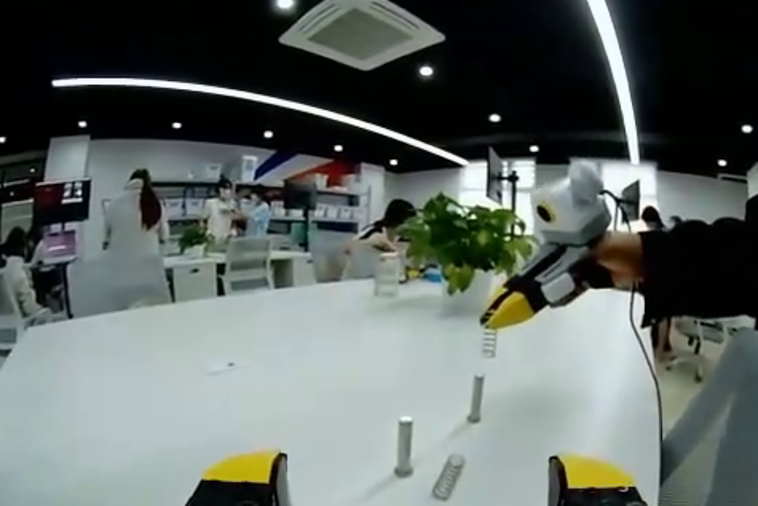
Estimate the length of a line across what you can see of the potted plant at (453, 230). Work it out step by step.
True size ≈ 27.9 cm
Edges: (427, 202), (494, 273)
Apparent size = √((494 - 427)² + (273 - 202)²) = 98 px
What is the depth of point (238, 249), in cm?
269.4
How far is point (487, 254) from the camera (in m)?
0.881
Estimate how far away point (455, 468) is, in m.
0.290
